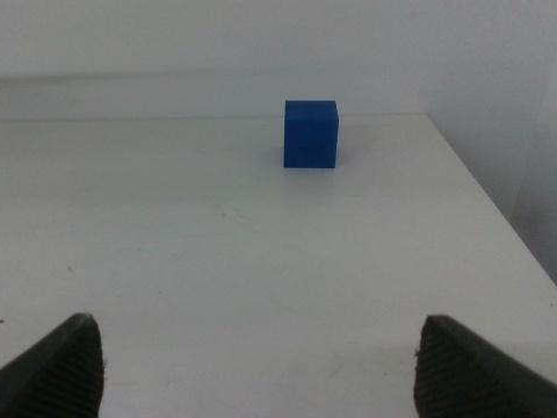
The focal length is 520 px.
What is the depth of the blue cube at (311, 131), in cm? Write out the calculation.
True size: about 6.7 cm
Endpoints: (310, 167), (312, 101)
Size in pixels = sqrt((312 - 310)^2 + (167 - 101)^2) = 66 px
Depth = focal length * true size / size in pixels = 520 * 6.7 / 66 = 52.8 cm
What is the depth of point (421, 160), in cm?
52.4
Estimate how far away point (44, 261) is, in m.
0.396
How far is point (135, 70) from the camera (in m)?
0.618
